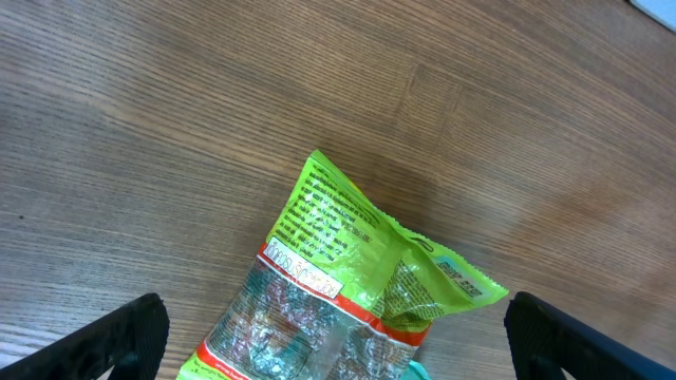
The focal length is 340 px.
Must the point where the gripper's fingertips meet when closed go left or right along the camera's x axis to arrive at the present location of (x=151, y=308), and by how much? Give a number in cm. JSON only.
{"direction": "left", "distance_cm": 4.7}

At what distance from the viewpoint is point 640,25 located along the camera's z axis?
26.2cm

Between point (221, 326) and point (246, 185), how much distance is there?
0.086 meters

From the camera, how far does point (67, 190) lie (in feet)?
0.592

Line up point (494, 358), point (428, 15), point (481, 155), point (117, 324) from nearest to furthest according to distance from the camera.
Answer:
point (117, 324), point (428, 15), point (481, 155), point (494, 358)

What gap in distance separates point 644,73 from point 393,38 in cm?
22.0

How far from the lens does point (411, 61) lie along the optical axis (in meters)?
0.218

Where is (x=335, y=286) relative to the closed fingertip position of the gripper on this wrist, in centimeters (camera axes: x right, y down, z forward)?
(-0.1, 2.0, 9.6)

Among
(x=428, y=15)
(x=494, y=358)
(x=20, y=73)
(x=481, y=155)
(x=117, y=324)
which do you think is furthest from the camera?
(x=494, y=358)

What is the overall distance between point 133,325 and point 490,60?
0.811ft

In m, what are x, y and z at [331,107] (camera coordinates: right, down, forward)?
(-0.005, -0.051, 0.210)

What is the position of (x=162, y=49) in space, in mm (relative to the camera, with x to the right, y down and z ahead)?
(-94, -75, 180)

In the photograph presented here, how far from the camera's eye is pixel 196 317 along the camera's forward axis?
0.696ft

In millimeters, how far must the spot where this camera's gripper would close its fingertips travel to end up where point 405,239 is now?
110

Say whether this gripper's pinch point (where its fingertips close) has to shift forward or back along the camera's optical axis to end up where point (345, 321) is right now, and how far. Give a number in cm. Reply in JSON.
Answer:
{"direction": "forward", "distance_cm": 9.8}

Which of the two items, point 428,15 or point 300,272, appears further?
point 428,15

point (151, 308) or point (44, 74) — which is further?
point (44, 74)

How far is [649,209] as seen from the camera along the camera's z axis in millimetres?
304

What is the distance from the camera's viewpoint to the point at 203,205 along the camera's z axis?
0.658 ft

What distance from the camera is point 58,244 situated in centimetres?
18.4

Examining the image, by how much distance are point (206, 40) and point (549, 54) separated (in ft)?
0.763

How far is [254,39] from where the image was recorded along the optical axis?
0.191 m

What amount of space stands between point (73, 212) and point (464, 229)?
24.7 centimetres

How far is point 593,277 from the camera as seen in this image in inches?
11.86

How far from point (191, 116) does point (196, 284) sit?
100mm

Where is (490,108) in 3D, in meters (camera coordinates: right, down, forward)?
(0.107, -0.058, 0.240)
